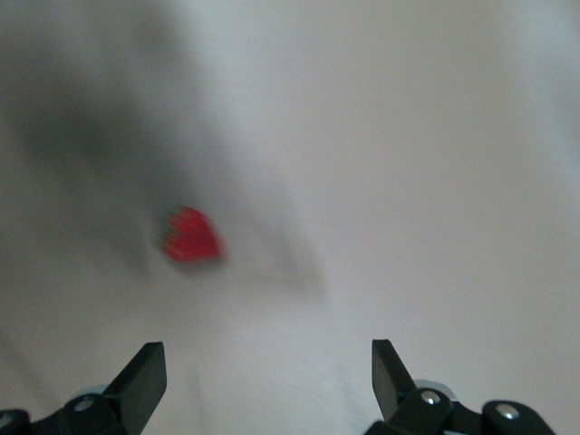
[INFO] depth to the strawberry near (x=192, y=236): 208 millimeters
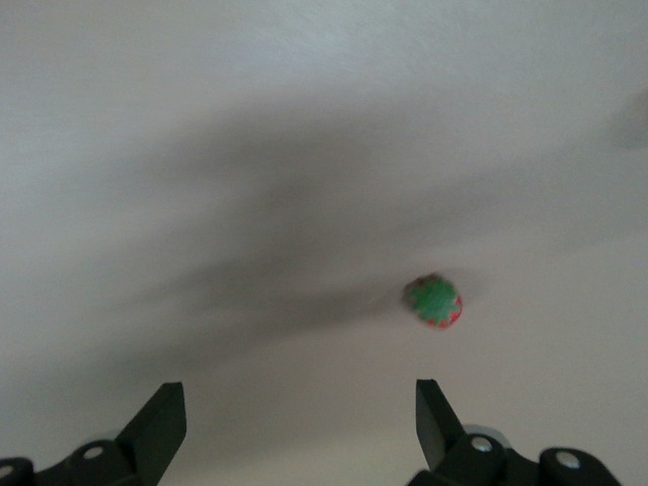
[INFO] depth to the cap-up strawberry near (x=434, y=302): 251 millimeters
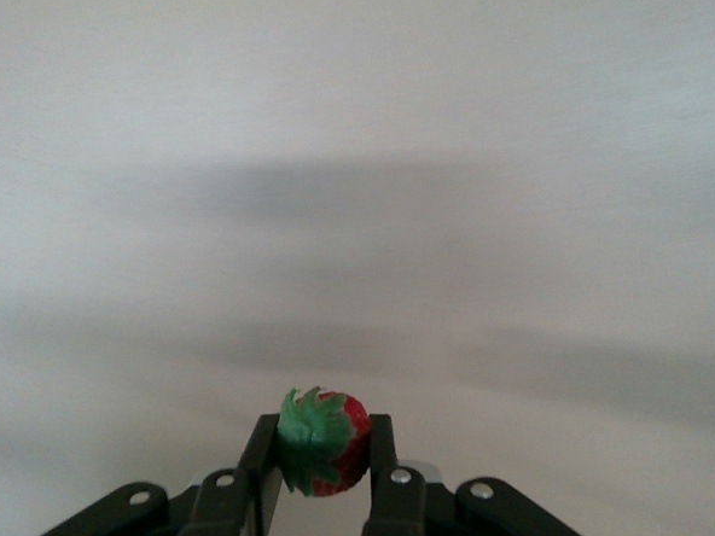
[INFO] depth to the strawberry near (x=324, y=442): 132 millimeters
